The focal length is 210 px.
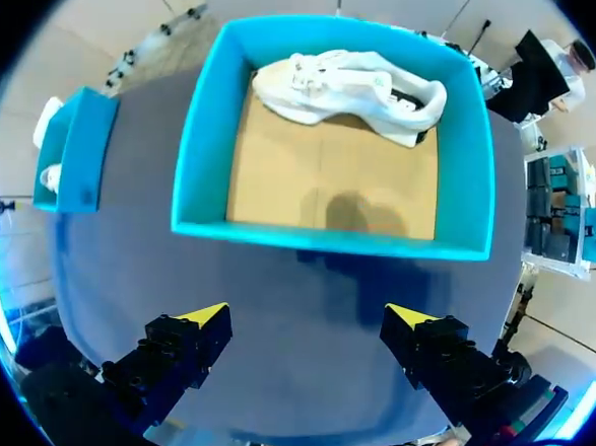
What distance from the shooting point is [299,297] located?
34.0 cm

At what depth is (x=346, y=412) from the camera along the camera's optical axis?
341 mm

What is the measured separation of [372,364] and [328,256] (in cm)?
24.2

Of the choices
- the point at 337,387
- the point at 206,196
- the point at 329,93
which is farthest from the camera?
the point at 337,387

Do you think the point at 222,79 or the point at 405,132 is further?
the point at 405,132

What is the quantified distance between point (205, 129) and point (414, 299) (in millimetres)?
423

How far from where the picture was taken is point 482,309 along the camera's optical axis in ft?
1.022

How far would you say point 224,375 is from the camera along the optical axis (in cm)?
35.7

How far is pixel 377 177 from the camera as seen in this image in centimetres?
31.9

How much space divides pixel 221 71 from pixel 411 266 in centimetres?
42.6

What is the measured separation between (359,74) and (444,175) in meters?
0.211

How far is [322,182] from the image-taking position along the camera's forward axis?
32.6 centimetres

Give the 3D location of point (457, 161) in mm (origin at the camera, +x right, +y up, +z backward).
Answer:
(243, 97, -252)

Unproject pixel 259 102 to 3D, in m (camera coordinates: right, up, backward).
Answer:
(-0.069, 0.210, -0.328)

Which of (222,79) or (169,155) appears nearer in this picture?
(222,79)

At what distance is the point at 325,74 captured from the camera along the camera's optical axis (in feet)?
0.782

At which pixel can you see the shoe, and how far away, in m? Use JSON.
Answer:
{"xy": [344, 82], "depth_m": 0.217}

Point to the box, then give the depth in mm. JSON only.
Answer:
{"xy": [197, 163], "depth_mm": 232}

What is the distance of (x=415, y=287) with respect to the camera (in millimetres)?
324
